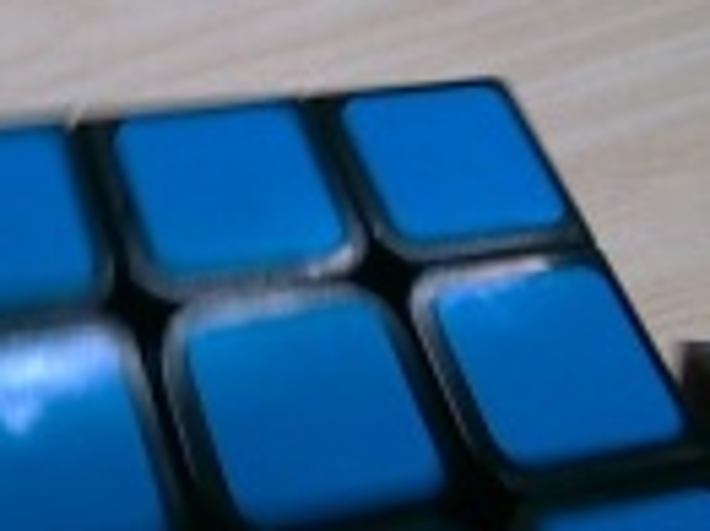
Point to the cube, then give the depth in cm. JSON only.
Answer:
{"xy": [306, 495], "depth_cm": 8.3}

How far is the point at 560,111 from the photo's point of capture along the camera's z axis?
19.1 centimetres

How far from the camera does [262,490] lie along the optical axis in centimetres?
8.2

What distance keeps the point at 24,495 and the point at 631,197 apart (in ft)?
0.422

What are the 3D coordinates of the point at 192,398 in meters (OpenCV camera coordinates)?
(-0.012, 0.010, 0.085)

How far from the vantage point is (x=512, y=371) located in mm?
81

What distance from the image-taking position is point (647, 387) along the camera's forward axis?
84mm

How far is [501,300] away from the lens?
0.278 feet

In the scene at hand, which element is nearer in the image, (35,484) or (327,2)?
(35,484)

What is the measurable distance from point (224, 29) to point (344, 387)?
0.104 metres

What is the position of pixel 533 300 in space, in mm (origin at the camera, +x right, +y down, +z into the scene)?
(12, 3, 85)

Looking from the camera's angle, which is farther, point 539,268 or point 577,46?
point 577,46

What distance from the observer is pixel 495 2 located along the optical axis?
0.666 ft

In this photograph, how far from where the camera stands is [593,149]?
0.187m

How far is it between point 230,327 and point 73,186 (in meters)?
0.018

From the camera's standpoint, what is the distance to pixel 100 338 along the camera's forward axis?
0.282 ft
